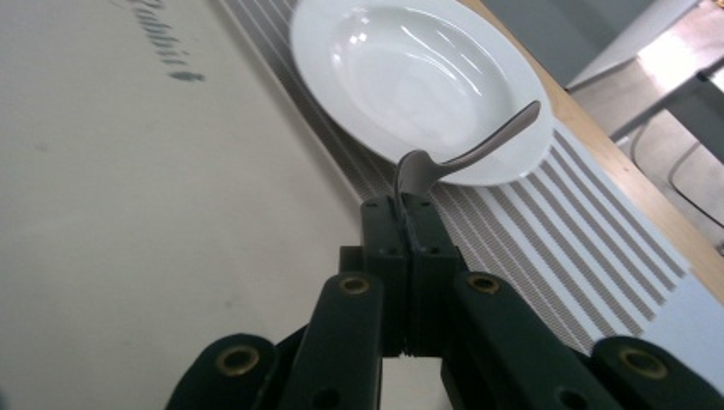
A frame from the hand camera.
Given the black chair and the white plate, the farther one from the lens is the black chair.
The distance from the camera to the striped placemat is 27.7 centimetres.
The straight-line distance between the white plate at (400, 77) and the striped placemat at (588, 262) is 20.2 centimetres.
